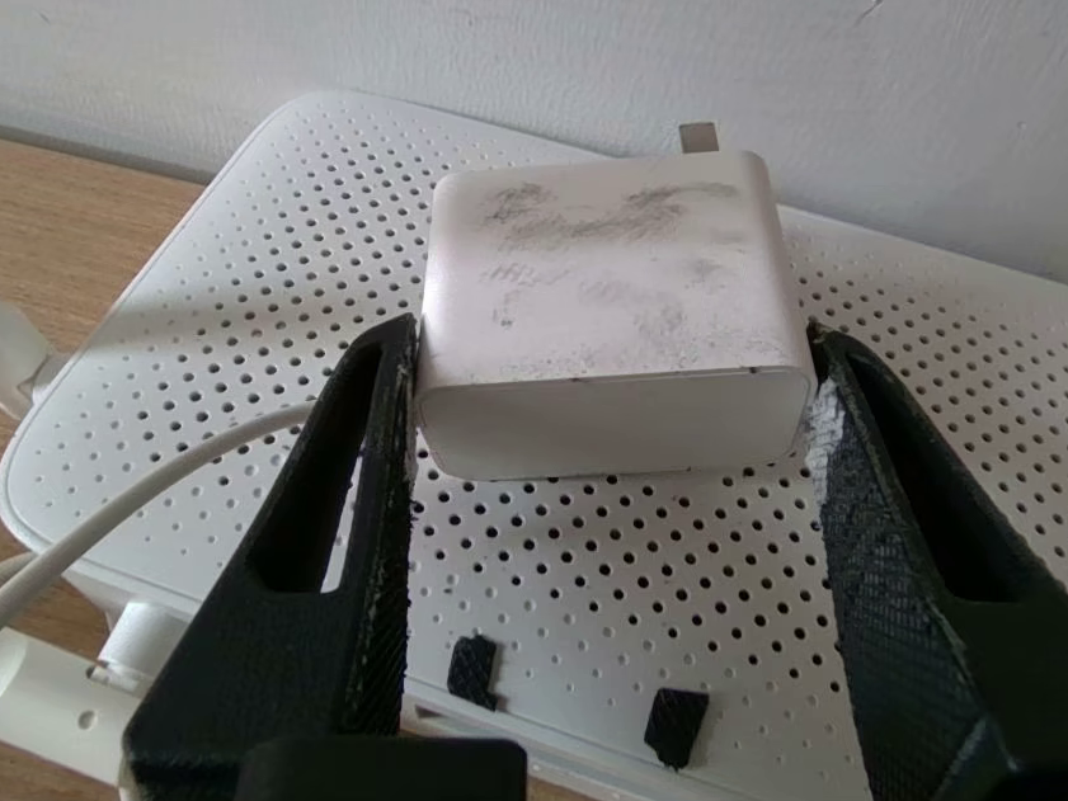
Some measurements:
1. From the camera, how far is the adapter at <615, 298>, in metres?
The adapter at <615, 298> sits about 0.130 m away.
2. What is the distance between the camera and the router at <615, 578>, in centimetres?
It's roughly 13.5 cm from the lens.
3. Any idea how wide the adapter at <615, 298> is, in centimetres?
Somewhere near 5.7 cm.
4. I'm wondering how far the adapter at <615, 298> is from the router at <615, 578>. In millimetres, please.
It's about 45 mm.
